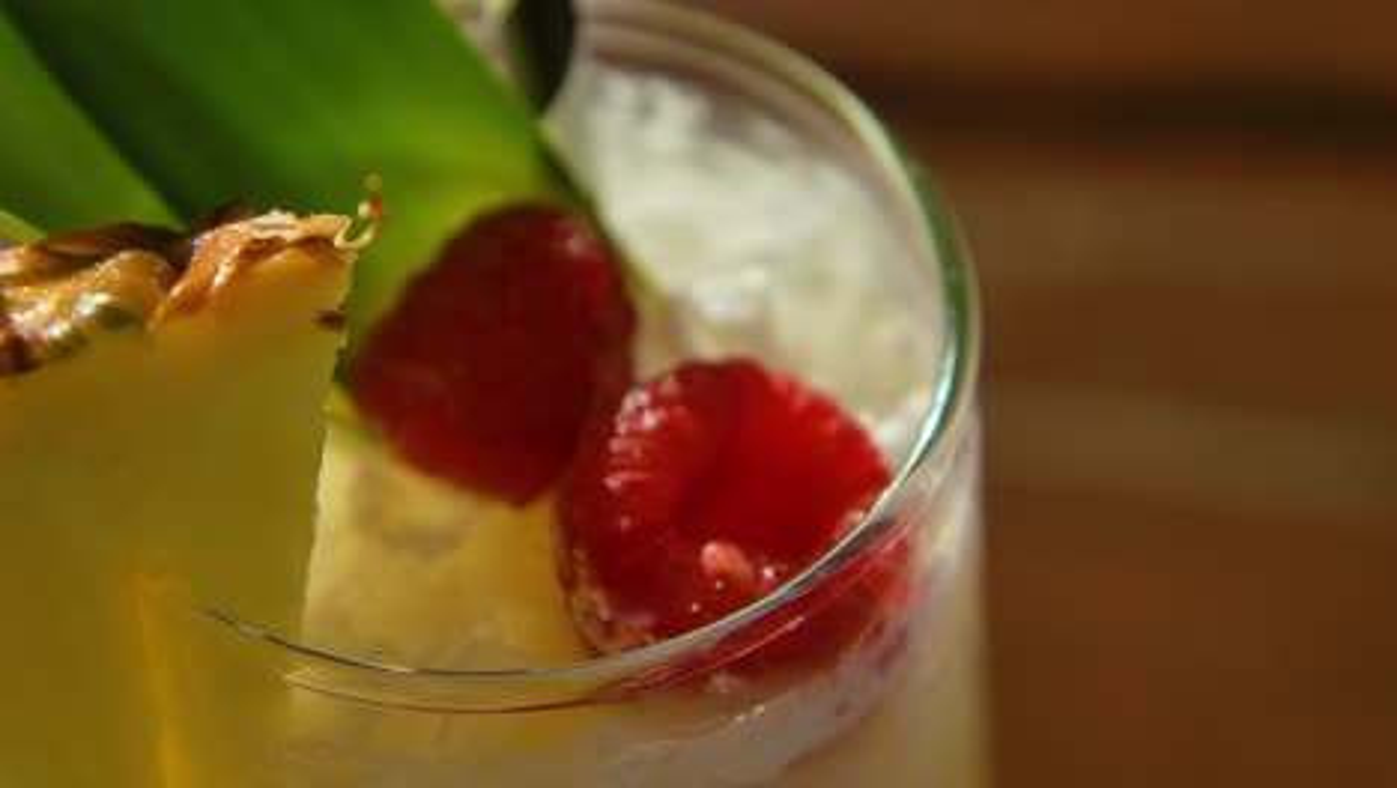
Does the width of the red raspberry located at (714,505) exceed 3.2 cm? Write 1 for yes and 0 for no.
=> 0
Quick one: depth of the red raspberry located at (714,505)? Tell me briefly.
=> About 20.9 cm.
